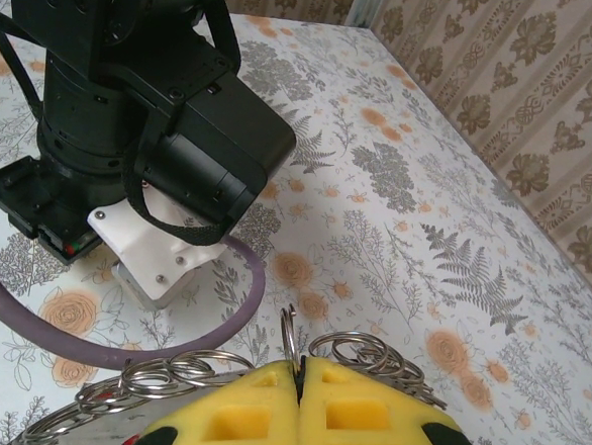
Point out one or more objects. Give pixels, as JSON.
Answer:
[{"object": "keyring", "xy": [288, 336]}, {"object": "purple cable", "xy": [245, 316]}]

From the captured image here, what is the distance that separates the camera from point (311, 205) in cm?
45.2

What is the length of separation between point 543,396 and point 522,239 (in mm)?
221

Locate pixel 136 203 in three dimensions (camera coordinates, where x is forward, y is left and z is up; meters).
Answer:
(0.214, 0.087, 0.010)

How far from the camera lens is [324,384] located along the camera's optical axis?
0.075 metres

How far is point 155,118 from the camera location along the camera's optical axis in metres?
0.173

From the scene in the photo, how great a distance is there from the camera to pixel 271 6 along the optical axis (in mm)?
786

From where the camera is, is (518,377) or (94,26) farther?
(518,377)

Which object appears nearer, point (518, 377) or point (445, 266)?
point (518, 377)

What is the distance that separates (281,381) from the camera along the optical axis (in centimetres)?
7.7

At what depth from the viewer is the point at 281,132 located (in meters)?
0.191

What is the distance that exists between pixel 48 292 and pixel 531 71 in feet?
2.207

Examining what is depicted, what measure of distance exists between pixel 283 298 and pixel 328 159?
8.62 inches

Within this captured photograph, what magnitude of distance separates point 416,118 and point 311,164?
0.252 m

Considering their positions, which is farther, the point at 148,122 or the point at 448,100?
the point at 448,100

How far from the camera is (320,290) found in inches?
15.18

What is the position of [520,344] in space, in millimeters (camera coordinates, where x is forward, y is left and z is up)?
(420, -242, -131)

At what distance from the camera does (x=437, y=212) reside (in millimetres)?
514
